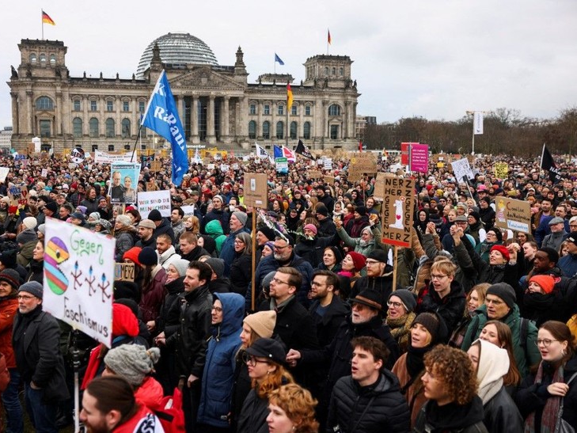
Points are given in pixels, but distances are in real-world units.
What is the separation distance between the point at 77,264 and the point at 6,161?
124 ft

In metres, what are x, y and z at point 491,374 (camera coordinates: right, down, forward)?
(1.36, 1.06, 3.95)

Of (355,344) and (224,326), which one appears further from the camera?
(224,326)

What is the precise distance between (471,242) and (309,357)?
388 cm

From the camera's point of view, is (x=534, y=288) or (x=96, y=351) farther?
(x=534, y=288)

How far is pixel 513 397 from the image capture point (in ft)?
14.1

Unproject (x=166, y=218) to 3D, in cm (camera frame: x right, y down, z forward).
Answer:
(-249, 3, 1184)

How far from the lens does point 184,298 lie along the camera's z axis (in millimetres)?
5762

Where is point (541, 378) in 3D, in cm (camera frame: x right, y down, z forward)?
(188, 120, 437)

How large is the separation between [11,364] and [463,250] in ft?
17.3

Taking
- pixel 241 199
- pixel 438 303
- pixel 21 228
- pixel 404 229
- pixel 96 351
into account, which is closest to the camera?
pixel 96 351

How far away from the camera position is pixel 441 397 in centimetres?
367

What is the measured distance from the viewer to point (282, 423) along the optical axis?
354 centimetres

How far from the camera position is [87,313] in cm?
410

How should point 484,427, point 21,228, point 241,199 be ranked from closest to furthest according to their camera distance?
point 484,427 → point 21,228 → point 241,199

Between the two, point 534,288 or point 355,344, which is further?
point 534,288

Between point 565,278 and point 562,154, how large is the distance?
70.6m

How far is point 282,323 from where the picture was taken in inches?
207

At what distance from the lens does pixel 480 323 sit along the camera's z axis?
512 cm

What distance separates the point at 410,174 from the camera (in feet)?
66.3

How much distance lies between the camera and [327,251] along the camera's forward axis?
7725mm

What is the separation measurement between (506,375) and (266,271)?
3561 millimetres

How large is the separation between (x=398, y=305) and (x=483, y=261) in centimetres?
285
